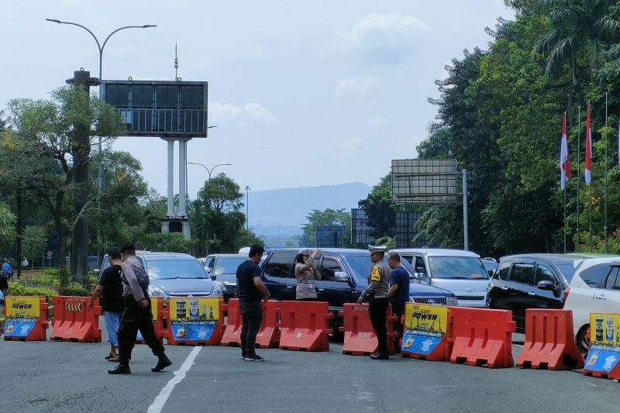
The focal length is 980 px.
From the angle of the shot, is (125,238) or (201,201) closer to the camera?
(125,238)

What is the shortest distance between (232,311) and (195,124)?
46148 millimetres

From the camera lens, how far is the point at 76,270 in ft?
120

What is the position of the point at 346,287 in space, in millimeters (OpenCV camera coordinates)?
(669, 1511, 18281)

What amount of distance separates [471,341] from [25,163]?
2257 centimetres

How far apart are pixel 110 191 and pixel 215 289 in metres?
16.9

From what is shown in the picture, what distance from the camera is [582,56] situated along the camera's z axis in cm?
4744

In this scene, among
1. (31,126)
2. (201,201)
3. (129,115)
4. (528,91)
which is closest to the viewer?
(31,126)

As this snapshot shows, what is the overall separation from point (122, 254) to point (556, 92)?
39.8 metres

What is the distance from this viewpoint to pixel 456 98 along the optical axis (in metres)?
62.0

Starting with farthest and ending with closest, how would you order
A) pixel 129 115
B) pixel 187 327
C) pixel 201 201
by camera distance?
pixel 201 201
pixel 129 115
pixel 187 327

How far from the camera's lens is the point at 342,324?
59.9 ft

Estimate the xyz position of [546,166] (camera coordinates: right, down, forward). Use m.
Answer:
(11.88, -2.02, 49.44)

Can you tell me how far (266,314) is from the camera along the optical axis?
57.9ft

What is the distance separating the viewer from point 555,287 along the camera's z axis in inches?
691

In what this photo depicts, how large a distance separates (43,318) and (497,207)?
4131 centimetres

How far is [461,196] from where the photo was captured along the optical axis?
6175cm

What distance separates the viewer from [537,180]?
164 ft

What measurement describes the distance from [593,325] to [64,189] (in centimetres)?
2412

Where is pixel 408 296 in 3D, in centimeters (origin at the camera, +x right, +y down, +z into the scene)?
(159, 146, 1598)

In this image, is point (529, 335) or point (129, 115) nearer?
point (529, 335)

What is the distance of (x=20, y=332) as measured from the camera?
19156mm

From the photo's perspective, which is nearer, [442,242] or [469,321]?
[469,321]
